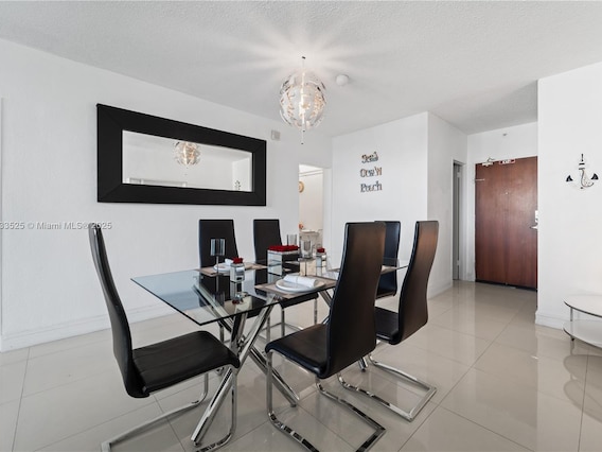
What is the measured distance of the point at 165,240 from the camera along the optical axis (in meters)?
3.48

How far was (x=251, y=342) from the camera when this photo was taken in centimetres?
173

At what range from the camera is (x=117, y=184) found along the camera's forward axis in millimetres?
3135

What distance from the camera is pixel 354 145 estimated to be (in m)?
5.02

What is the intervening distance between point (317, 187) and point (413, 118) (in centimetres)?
367

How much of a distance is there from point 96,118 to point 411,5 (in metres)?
3.04

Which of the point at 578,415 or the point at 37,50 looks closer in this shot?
the point at 578,415

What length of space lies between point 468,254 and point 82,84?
592cm

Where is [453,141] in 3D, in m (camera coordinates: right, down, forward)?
(2.50, -1.38, 4.64)

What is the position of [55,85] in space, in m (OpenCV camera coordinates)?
(-2.28, -1.31, 2.83)

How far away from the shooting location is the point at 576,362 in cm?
221

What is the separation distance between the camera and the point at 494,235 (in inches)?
188

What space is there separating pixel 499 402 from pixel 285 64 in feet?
10.4

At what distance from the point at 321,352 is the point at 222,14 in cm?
240

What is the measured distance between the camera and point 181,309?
1.42m

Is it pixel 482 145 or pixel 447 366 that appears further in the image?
pixel 482 145

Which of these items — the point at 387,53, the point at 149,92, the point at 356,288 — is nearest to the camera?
the point at 356,288

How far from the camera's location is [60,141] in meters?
2.87

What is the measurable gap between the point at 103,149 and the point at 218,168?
127 cm

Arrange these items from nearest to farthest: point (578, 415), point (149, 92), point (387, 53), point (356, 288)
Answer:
1. point (356, 288)
2. point (578, 415)
3. point (387, 53)
4. point (149, 92)

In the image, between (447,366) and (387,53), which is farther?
(387,53)

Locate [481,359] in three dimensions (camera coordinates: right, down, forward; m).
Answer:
(1.47, 1.08, 2.29)

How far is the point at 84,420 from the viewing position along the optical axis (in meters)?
1.70
